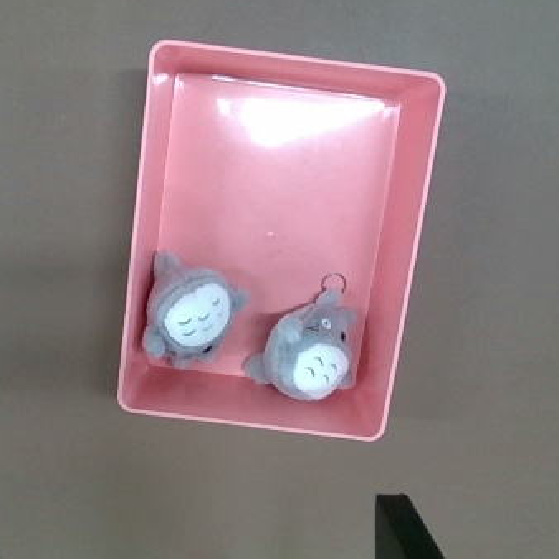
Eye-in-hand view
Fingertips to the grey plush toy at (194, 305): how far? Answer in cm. 42.8
